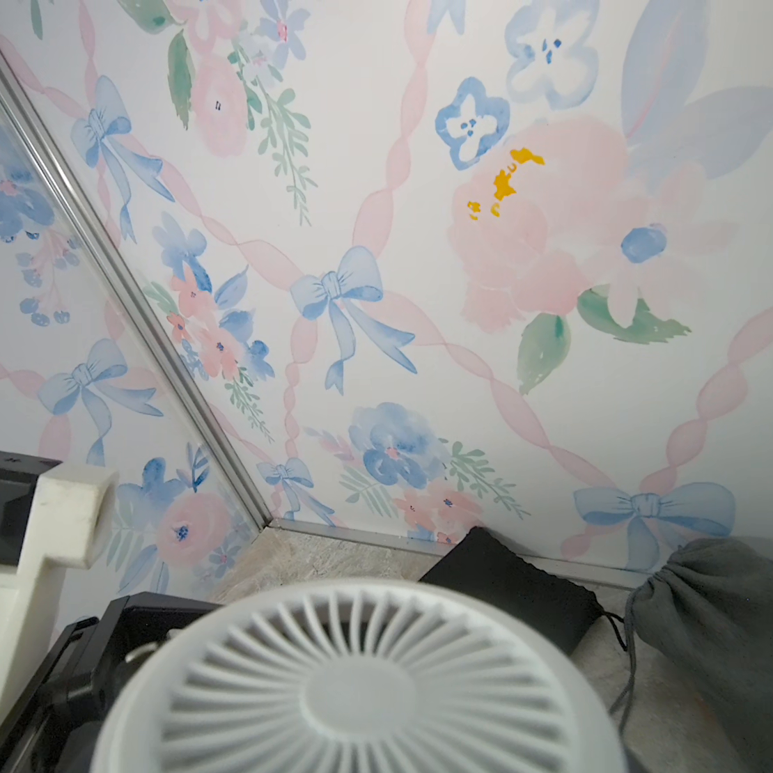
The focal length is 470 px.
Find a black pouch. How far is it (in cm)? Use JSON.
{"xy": [480, 570], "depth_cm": 59.8}
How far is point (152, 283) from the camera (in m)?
0.762
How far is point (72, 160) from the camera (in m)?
0.720
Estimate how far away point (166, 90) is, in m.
0.552
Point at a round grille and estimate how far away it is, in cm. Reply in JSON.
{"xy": [340, 706], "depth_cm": 6.7}
